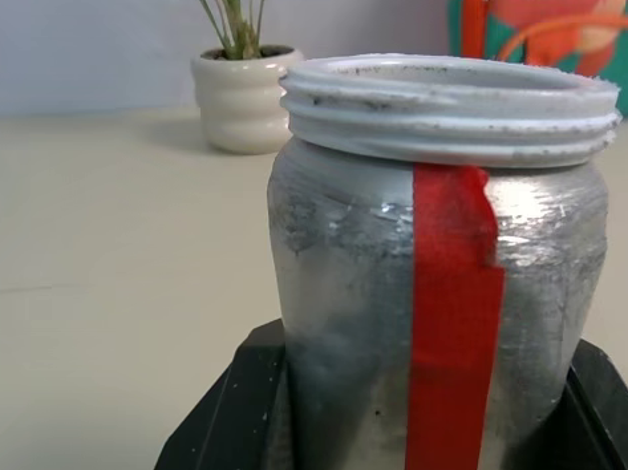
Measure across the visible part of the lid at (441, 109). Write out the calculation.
Real size ≈ 4.0 cm
Edges: (283, 99), (618, 122)
Size in the image = √((618 - 283)² + (122 - 99)²) = 336 px
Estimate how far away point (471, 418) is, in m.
0.063
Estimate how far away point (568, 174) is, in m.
0.061
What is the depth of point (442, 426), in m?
0.063
